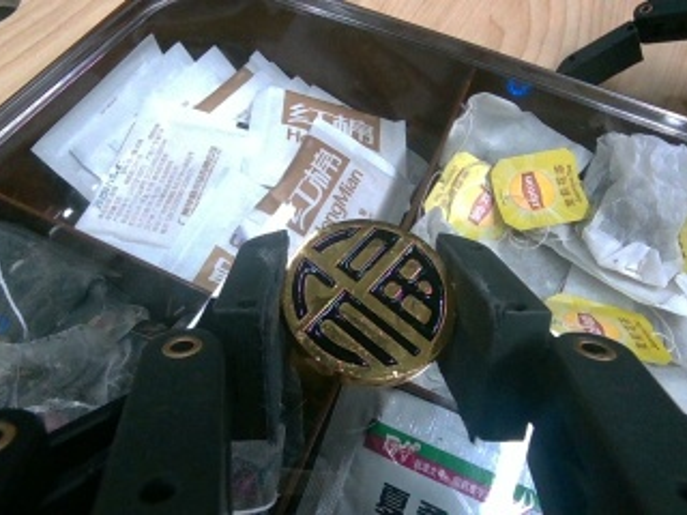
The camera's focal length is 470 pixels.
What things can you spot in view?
Black gripper fingers, a gold-and-black knob, a divided box with a clear lid, white and brown sachets, tea bags with yellow tags, and a wooden surface.

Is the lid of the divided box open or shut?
Shut

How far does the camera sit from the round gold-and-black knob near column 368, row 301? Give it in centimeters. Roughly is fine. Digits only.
9

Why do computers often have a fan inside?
A fan moves air over the hot parts to keep them from overheating.

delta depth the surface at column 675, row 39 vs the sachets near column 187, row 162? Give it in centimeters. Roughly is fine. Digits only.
6

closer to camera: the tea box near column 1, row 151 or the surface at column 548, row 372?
surface at column 548, row 372

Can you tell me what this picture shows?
A black gripper is positioned around the round knob on the clear lid of a divided box holding sachets and tea bags.

